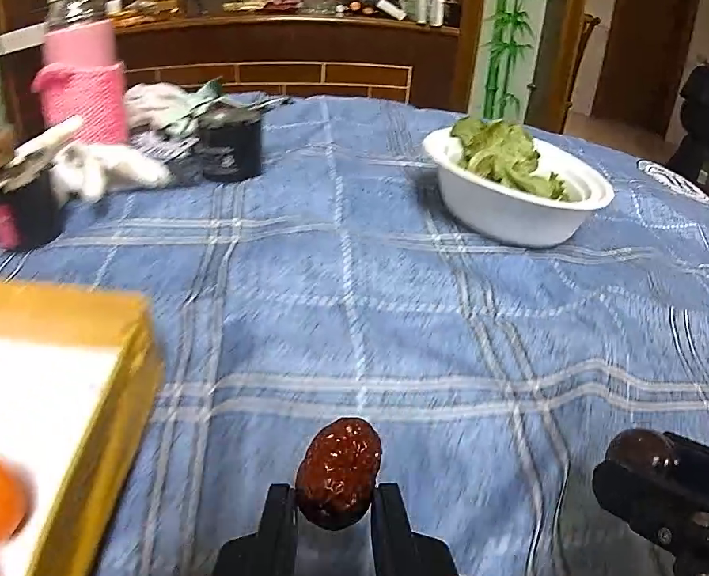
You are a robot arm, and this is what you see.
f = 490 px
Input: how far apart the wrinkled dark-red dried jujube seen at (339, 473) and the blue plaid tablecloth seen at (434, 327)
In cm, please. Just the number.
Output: 15.3
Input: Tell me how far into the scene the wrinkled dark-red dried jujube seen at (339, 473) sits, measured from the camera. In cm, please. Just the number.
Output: 11.4
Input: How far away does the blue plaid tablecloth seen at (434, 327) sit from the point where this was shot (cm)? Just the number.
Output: 25.8
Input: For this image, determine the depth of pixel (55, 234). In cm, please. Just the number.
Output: 30.9
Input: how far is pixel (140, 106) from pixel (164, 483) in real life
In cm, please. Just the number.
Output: 43.1
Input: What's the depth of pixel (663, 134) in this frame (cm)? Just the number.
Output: 413.6
